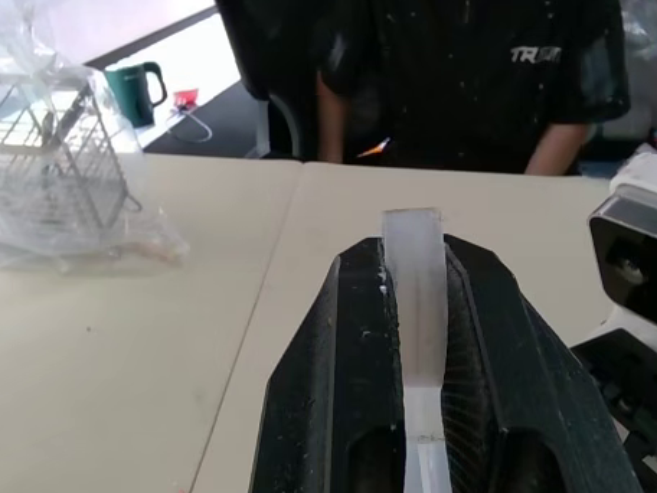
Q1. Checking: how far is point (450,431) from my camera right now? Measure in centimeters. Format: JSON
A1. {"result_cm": 7.8}

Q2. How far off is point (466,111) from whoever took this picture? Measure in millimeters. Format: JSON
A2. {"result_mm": 898}

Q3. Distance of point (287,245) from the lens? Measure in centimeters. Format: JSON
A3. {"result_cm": 52.6}

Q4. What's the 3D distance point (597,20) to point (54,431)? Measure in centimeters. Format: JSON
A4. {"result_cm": 87.3}

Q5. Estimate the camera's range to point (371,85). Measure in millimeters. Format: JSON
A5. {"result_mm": 938}

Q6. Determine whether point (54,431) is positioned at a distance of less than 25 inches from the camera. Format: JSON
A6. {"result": true}

